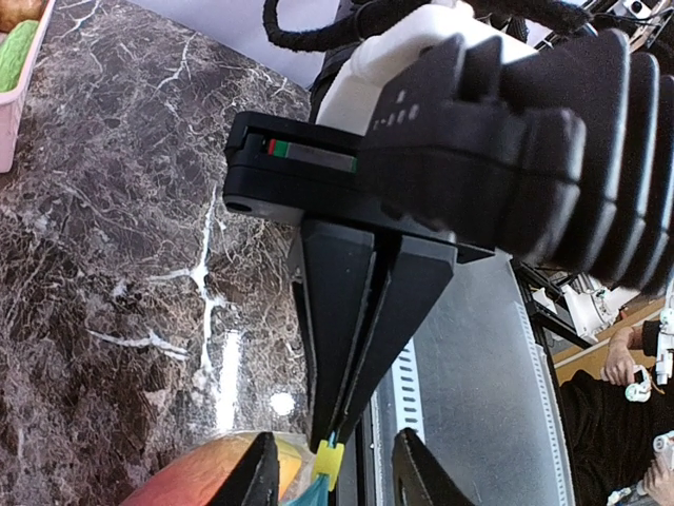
Q: closer to camera: the surface at [223, 372] or the surface at [330, 388]?
A: surface at [330, 388]
Q: What's the camera's distance to the surface at [535, 365]? Measure in centimetres. Just the number.
A: 56.0
Q: checking depth order, the surface at [353, 246] or the surface at [571, 417] nearer the camera?
A: surface at [353, 246]
Q: How much deeper does the surface at [303, 75] sit in the image than the surface at [177, 113]? Measure in centimetres. Just the number.
A: 24.5
